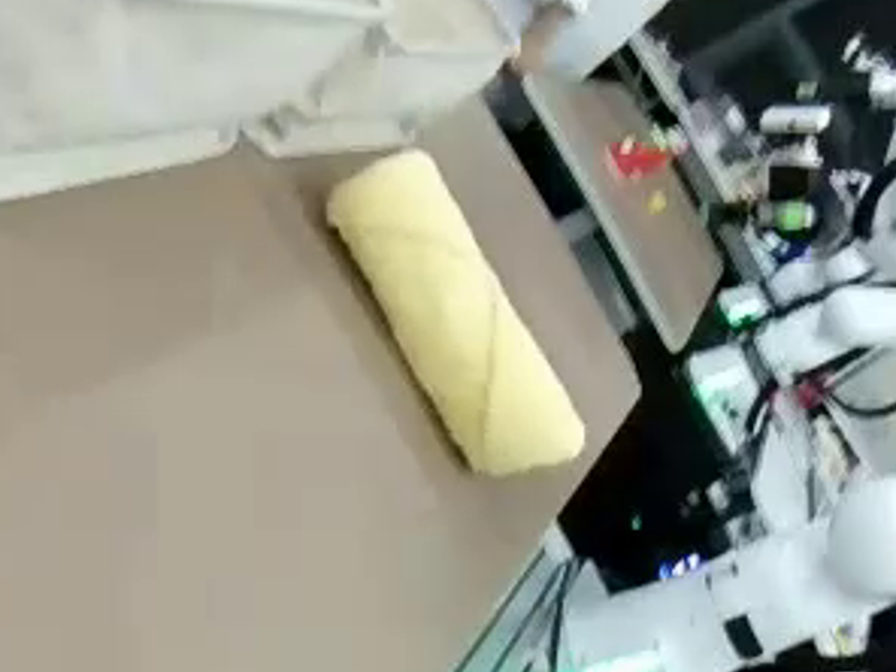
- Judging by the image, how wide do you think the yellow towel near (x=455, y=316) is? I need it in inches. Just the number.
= 3.0
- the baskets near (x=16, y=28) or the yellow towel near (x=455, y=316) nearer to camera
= baskets
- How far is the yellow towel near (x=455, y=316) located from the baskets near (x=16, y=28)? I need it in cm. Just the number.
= 37.0
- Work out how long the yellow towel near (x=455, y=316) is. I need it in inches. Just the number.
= 8.7
